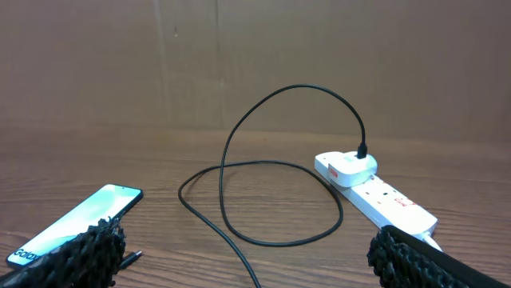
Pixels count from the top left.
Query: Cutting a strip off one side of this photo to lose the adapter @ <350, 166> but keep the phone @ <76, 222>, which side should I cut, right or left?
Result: right
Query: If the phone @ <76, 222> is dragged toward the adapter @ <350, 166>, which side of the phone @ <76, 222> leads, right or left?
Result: right
